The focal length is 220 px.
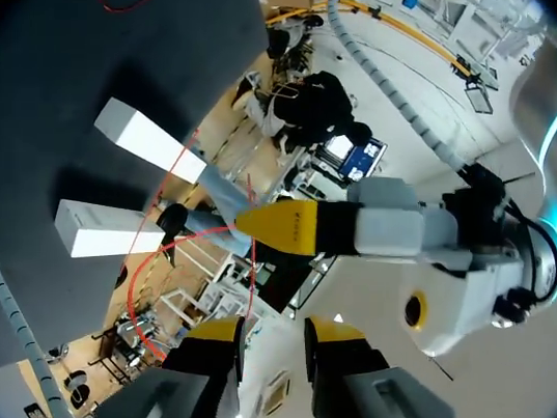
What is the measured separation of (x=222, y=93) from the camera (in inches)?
22.09

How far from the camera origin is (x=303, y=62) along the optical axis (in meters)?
2.275

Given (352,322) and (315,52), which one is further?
(352,322)

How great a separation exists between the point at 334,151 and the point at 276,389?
4406 mm

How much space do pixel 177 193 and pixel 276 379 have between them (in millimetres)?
4335

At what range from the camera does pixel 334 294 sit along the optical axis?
4.549m

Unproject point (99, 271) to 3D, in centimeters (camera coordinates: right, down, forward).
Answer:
(-51.9, 16.9, 45.4)

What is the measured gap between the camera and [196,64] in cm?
40.6

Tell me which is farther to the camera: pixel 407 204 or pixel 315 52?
pixel 315 52

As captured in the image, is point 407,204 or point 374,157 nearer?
point 407,204

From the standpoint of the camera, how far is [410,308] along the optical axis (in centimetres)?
12.1

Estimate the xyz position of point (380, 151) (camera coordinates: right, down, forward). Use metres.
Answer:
(1.174, -0.676, 2.288)

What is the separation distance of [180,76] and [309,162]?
1.831m

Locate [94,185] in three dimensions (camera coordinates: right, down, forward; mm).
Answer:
(-390, -59, 343)

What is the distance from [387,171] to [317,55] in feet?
9.662

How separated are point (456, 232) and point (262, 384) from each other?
18.853 ft

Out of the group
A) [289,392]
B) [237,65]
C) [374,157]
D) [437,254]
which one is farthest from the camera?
[289,392]

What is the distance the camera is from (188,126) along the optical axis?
1.732 feet

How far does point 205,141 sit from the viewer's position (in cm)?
189.4

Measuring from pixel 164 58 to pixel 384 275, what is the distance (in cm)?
358.7

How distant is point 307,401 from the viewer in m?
2.161

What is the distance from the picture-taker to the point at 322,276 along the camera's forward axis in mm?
6130

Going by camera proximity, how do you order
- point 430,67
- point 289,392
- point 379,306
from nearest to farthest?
point 430,67 → point 379,306 → point 289,392
